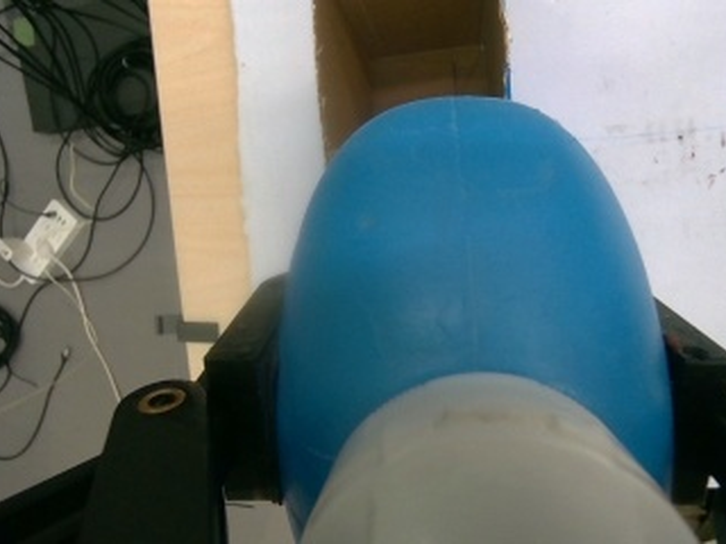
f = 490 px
Question: I wonder if the surface at <162, 234> is further away from the camera than the smooth rounded blue bottle at <461, 295>. (yes/no)
Answer: yes

Question: In this picture, how far from the camera is the surface at <423, 252> (cm)?
Answer: 7 cm

Question: What's the distance from my viewpoint to the surface at <282, 445> (cm)?
Answer: 8 cm

Question: Can you tell how far the surface at <702, 409> is from the camera (cm)?
Answer: 7 cm

